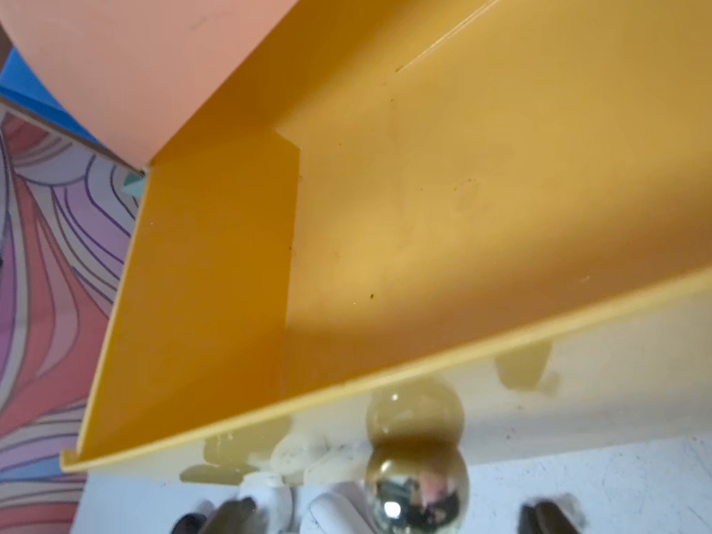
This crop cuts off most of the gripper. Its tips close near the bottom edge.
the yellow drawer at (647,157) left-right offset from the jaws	right 71 mm
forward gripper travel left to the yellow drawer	71 mm
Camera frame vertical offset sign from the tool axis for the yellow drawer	up
